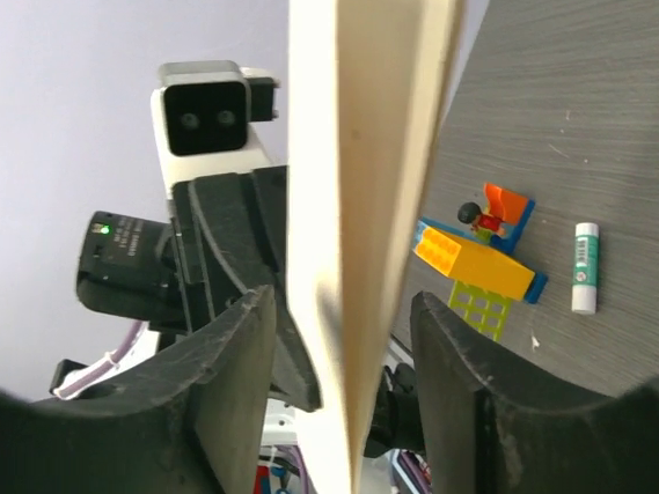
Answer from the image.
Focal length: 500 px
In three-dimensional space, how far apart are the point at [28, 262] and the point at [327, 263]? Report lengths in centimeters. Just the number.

68.5

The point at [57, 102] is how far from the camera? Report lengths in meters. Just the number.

0.658

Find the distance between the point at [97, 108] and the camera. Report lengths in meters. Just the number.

0.673

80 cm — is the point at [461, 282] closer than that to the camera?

yes

